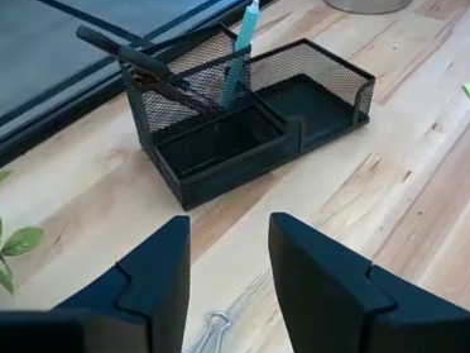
1. How far is the teal pen displaced sideways from the gripper fingers?
right 3.4 cm
2. Is the teal pen still farther away than 50 cm along the line the tool tip is pointing? Yes or no?
no
3. Which vertical adjustment, up or down in the camera picture, aims the jaws straight at the teal pen?
up
